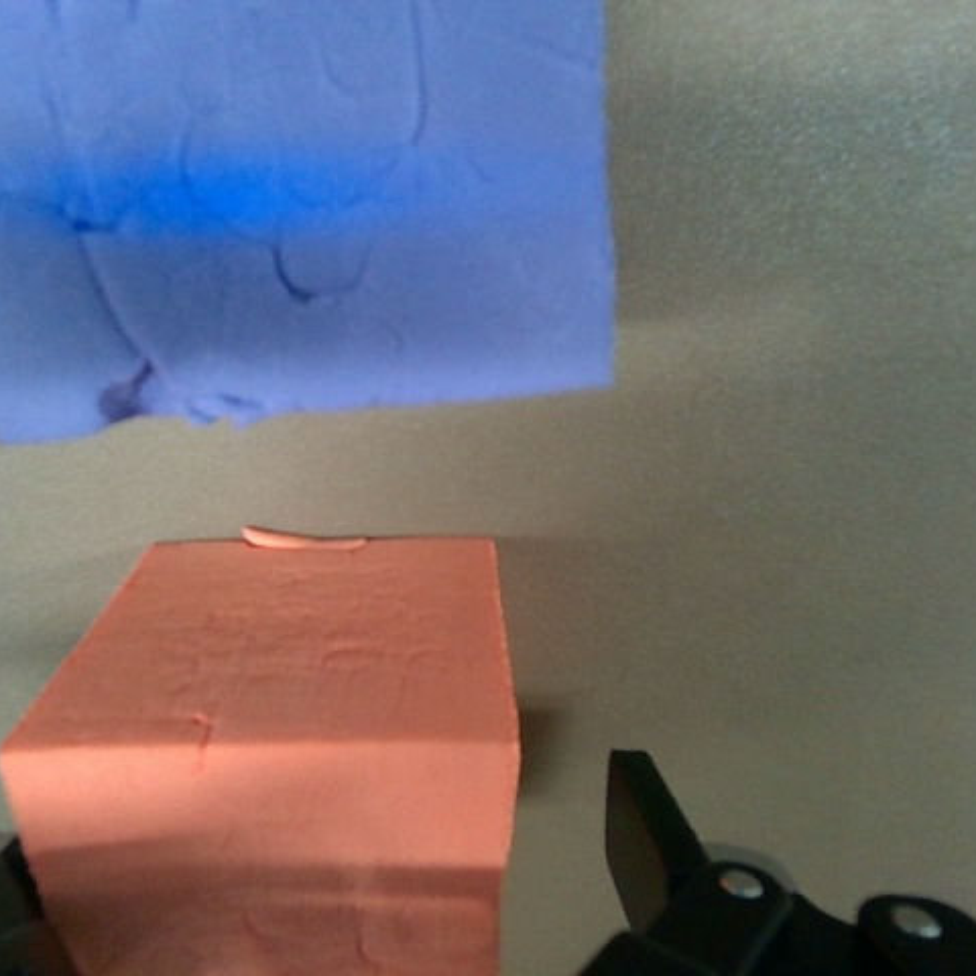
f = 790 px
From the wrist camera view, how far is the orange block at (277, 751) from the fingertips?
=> 77 millimeters.
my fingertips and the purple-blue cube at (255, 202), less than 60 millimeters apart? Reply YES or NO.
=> NO.
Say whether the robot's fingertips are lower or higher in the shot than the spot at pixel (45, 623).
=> Lower.
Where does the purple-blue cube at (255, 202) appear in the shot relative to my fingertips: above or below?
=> Above.
